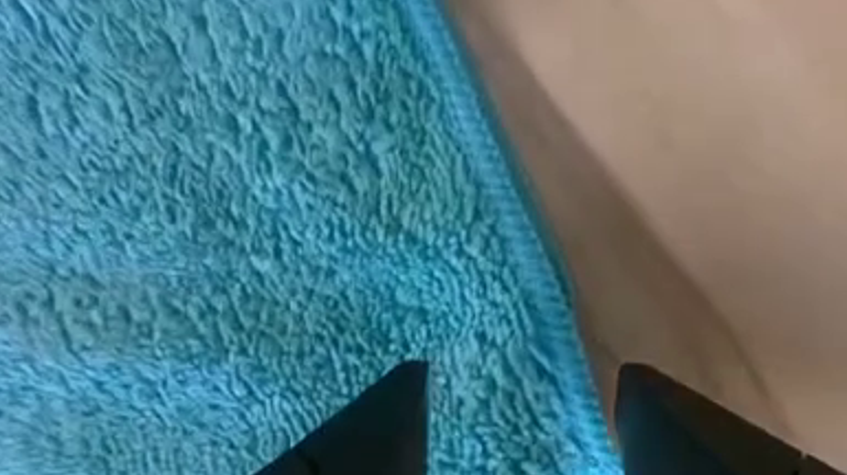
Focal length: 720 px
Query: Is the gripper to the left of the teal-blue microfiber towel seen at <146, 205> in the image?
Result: no
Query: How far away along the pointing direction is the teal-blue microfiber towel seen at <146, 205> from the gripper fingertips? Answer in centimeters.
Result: 4.0 cm
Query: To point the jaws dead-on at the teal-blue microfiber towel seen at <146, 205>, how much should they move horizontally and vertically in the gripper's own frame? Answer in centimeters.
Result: left: 7.5 cm, up: 2.0 cm
